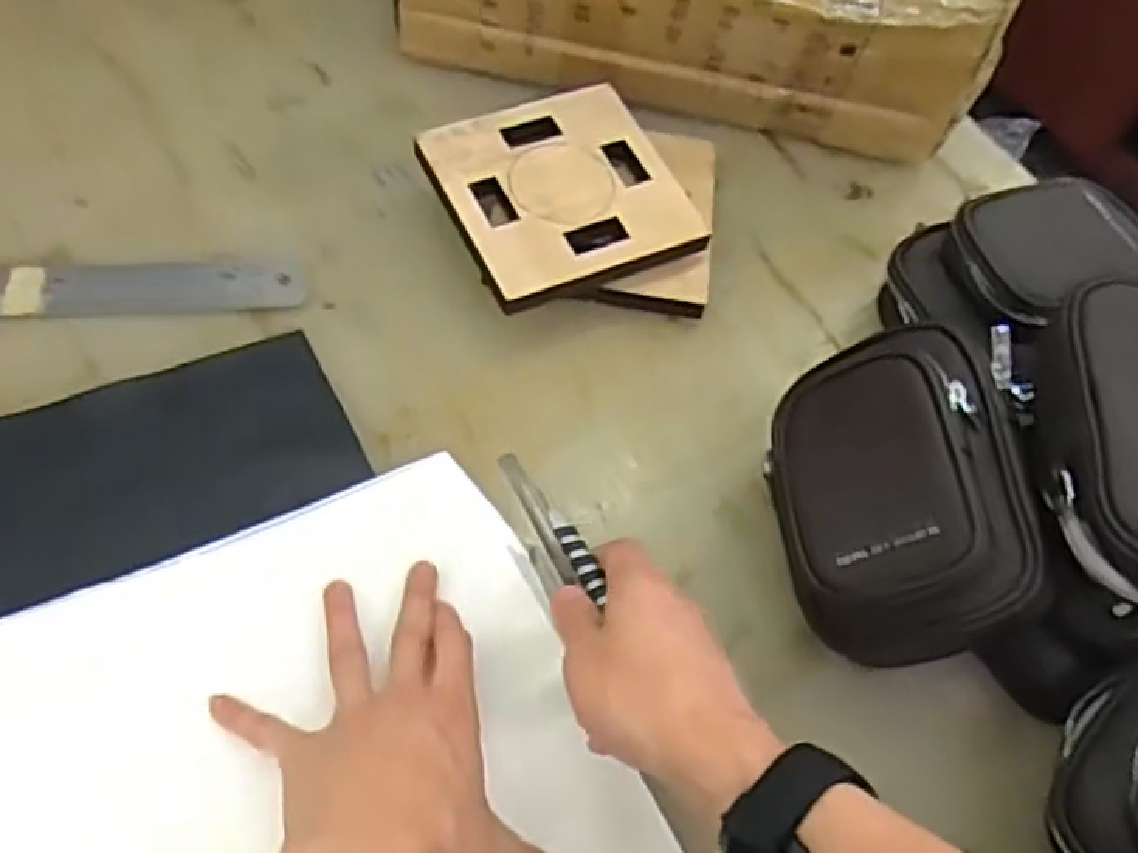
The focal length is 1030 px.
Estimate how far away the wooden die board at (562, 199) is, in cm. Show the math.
Opposite edges: (445, 206), (703, 208)
Actual size ~ 17.3 cm
Size in the image = sqrt((703 - 445)**2 + (208 - 206)**2) = 258 px
Depth = focal length * actual size / size in the image = 1030 * 17.3 / 258 = 69.1 cm
